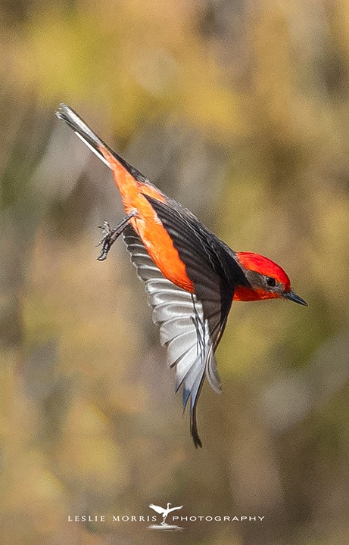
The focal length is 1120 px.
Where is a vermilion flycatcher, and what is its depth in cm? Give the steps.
Pixel: (181, 270)
Endpoints: (63, 104), (217, 391)
Apparent span = sqrt((217 - 63)**2 + (391 - 104)**2) = 326 px
True span ~ 14.2 cm
Distance from the camera = focal length * true span / apparent span = 1120 * 14.2 / 326 = 48.8 cm
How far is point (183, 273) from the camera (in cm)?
47.4
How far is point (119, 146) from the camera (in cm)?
51.5
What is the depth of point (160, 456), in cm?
52.9
